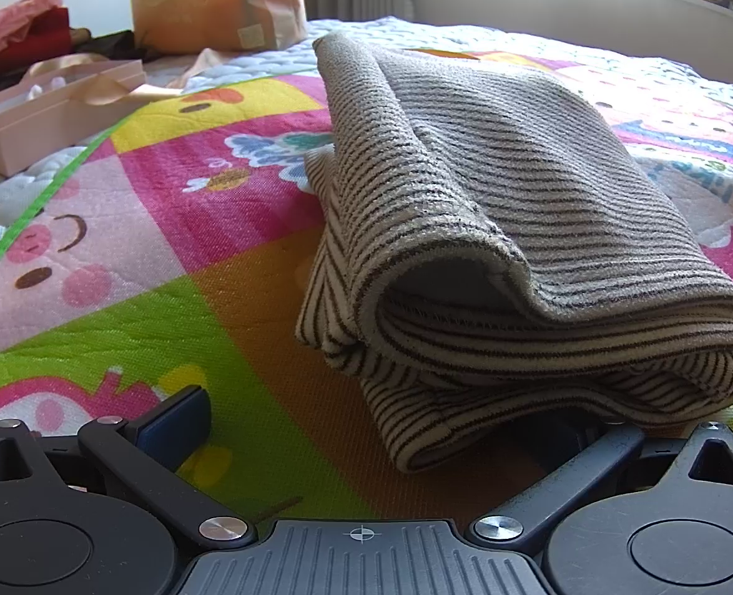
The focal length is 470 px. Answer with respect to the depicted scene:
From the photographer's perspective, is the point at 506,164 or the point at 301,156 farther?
the point at 301,156

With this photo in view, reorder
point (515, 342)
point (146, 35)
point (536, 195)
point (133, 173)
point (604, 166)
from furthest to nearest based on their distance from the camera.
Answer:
1. point (146, 35)
2. point (133, 173)
3. point (604, 166)
4. point (536, 195)
5. point (515, 342)

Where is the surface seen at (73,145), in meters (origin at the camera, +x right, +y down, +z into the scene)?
(-0.310, -0.159, 0.413)

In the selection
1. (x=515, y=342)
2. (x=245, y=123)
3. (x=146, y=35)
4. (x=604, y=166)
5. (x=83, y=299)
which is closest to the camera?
(x=515, y=342)

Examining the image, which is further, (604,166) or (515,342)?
(604,166)

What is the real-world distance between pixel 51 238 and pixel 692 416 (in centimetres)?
33.2

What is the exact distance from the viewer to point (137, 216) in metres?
0.26

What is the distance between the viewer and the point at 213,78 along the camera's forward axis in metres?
0.58

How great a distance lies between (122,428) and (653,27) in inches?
89.78

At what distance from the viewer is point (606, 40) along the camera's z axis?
1.66 meters

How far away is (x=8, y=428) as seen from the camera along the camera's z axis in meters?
0.08

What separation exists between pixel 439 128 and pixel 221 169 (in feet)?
0.72

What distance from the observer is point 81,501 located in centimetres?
6.2

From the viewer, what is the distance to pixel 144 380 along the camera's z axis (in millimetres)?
162

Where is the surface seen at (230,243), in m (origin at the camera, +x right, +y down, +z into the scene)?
(-0.067, -0.026, 0.224)

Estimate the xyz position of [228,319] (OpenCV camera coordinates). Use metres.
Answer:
(-0.056, 0.009, 0.186)

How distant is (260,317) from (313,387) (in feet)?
0.14

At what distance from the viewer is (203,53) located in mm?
666

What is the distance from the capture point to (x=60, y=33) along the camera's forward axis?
73.9 cm

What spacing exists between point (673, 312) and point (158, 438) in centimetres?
13.7

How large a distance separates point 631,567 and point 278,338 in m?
0.15

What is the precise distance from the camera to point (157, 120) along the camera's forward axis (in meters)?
0.42

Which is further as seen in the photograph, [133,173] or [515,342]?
[133,173]
